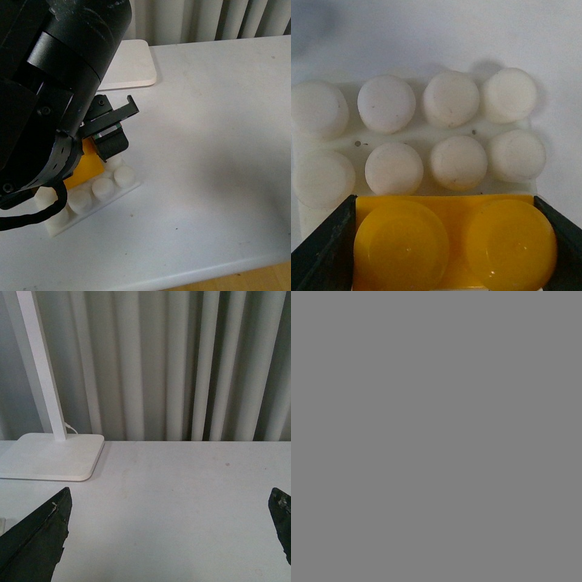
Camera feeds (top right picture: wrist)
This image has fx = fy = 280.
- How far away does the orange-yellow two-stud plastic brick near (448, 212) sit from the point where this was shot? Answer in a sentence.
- The orange-yellow two-stud plastic brick near (448, 212) lies at roughly 0.088 m from the camera.
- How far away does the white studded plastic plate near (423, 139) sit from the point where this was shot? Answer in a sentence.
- The white studded plastic plate near (423, 139) lies at roughly 0.140 m from the camera.
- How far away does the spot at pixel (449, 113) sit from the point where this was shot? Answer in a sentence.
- The spot at pixel (449, 113) lies at roughly 0.135 m from the camera.
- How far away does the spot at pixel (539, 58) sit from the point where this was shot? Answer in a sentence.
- The spot at pixel (539, 58) lies at roughly 0.187 m from the camera.
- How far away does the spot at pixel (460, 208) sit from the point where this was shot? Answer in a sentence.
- The spot at pixel (460, 208) lies at roughly 0.089 m from the camera.
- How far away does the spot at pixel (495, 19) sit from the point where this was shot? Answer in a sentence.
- The spot at pixel (495, 19) lies at roughly 0.182 m from the camera.
